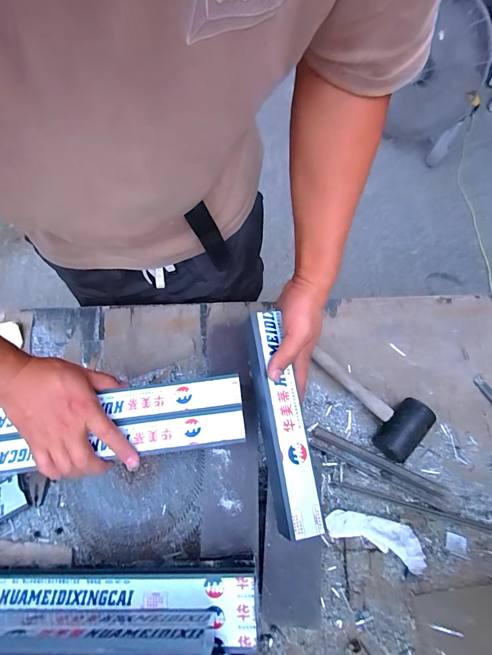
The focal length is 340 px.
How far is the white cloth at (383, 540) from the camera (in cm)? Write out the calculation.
Endpoints: (325, 517), (426, 561)
True size ≈ 17.4 cm
Size in pixels = √((426 - 325)² + (561 - 517)²) = 110 px
Distance = focal length × true size / size in pixels = 340 × 17.4 / 110 = 53.8 cm
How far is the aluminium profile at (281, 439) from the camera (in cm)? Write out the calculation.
Endpoints: (262, 311), (303, 539)
True size ≈ 29.1 cm
Size in pixels = √((303 - 262)² + (539 - 311)²) = 232 px
Distance = focal length × true size / size in pixels = 340 × 29.1 / 232 = 42.6 cm
